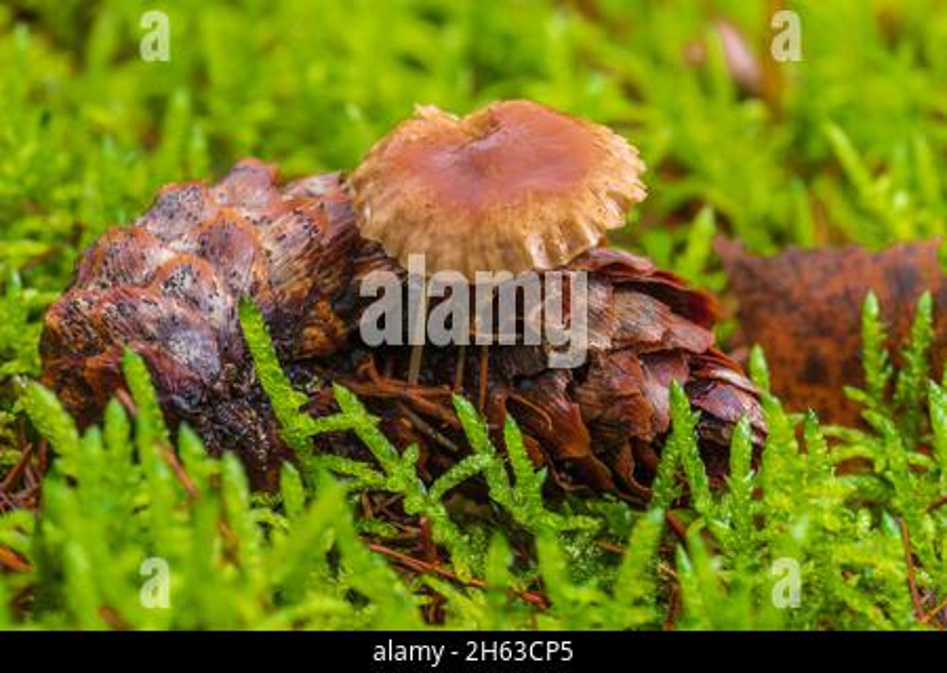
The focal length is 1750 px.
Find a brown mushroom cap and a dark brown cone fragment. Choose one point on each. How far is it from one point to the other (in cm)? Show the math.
Brown mushroom cap: pixel (495, 188), depth: about 13.8 cm
Dark brown cone fragment: pixel (320, 343), depth: about 14.7 cm
Difference in the image plane: about 1.9 cm
Depth difference = 14.7 - 13.8 = 0.9 cm
Distance = sqrt(difference in the image plane^2 + depth difference^2) = sqrt(1.9^2 + 0.9^2) = 2.1 cm
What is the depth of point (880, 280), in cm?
17.2
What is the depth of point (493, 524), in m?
0.15
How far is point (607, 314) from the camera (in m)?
0.14
